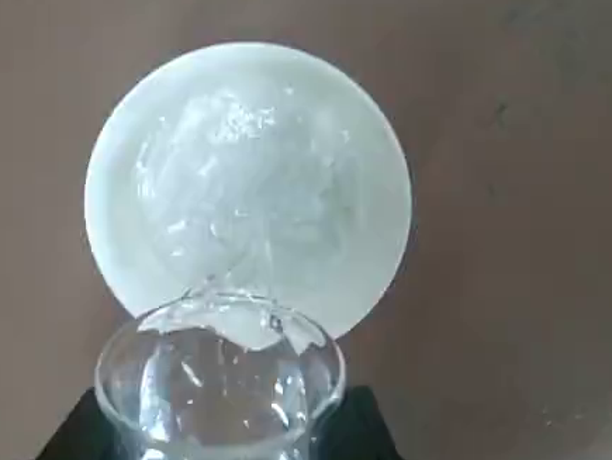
Input: From where the camera stands, is the white bowl at pixel x=248, y=166 or pixel x=124, y=107 closer?
Output: pixel x=124, y=107
Input: What's the depth to pixel x=573, y=78, in mm?
Output: 243 millimetres
Input: Please report the distance between the lens and pixel x=197, y=111. (Unit: mm)
Output: 222 millimetres
Input: How far off is pixel x=75, y=154 from the white bowl at pixel x=248, y=166, in mm?
Output: 77 millimetres
Input: Estimate the distance from the camera to pixel x=486, y=169. (Unit: mm)
Output: 249 millimetres
Input: So how far away from us is pixel x=40, y=55 in this picture, in mm?
Output: 223 millimetres
